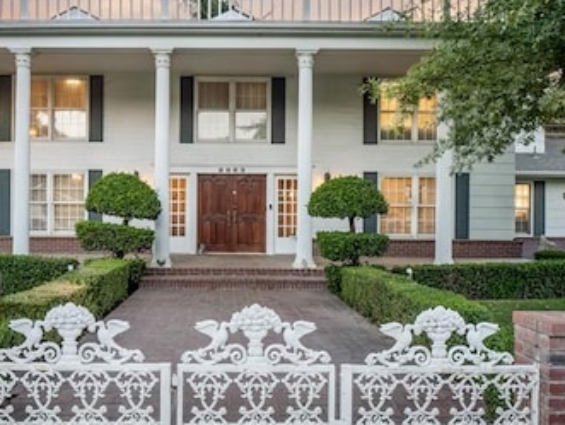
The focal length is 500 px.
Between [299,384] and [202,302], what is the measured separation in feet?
18.6

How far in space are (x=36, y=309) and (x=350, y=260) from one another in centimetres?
611

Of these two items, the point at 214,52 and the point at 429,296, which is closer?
the point at 429,296

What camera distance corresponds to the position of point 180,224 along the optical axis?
1284cm

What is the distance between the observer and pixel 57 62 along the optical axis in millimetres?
11885

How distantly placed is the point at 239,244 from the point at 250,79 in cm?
428

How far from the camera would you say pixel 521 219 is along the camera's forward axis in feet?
58.4

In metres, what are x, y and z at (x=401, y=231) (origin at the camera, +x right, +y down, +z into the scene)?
(3.05, 0.50, 13.47)

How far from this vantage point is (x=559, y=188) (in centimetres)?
1846

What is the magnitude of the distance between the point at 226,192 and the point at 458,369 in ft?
34.5

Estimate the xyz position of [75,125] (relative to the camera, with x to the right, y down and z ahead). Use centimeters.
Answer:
(-542, -227, 1275)

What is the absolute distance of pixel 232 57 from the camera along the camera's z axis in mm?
11523

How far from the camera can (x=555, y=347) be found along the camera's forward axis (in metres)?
2.71

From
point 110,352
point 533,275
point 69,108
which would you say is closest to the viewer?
point 110,352

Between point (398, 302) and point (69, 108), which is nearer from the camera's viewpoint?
point (398, 302)

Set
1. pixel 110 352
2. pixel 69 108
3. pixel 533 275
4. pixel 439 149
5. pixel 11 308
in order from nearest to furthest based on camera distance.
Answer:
pixel 110 352 → pixel 11 308 → pixel 439 149 → pixel 533 275 → pixel 69 108

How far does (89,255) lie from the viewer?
41.0 ft

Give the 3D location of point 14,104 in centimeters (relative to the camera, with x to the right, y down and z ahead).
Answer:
(-693, -276, 1244)

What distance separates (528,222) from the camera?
58.1ft

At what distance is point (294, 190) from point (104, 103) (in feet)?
17.7

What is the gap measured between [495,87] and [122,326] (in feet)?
16.5

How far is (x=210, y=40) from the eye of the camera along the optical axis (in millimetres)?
10581
